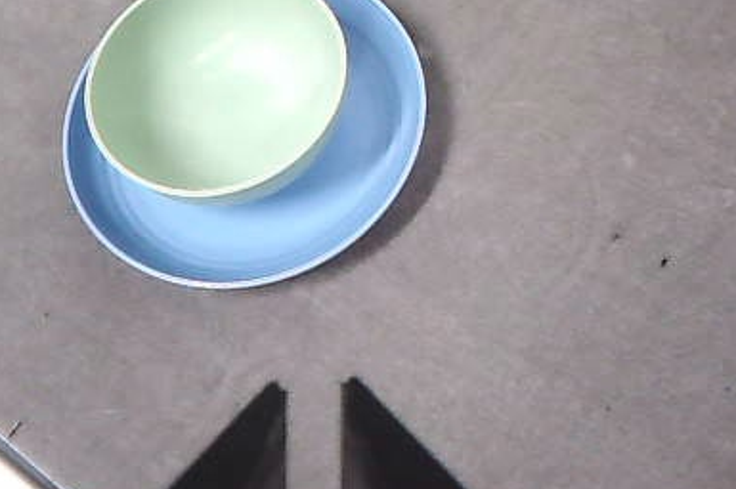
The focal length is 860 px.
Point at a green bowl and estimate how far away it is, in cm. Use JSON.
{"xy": [215, 83], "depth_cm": 49.2}
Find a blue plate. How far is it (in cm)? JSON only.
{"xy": [270, 239], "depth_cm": 45.3}
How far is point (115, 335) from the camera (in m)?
0.452
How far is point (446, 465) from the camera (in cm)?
39.6
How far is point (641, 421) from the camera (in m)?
0.389
